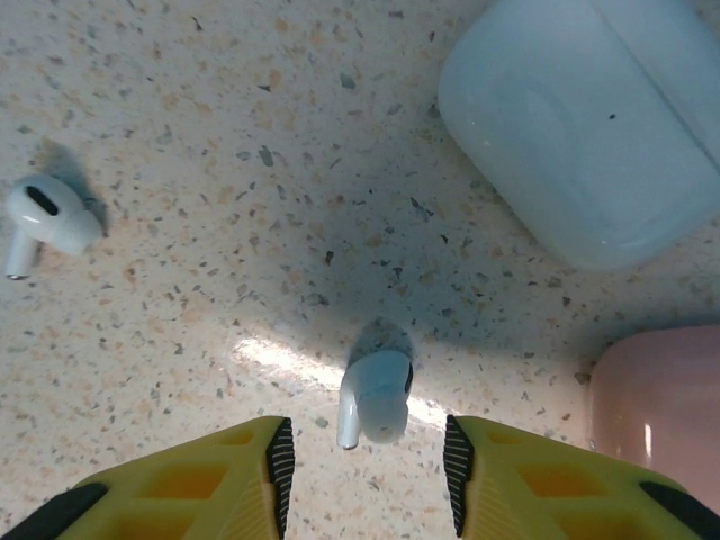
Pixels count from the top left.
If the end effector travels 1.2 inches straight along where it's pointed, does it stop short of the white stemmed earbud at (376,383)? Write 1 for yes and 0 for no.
0
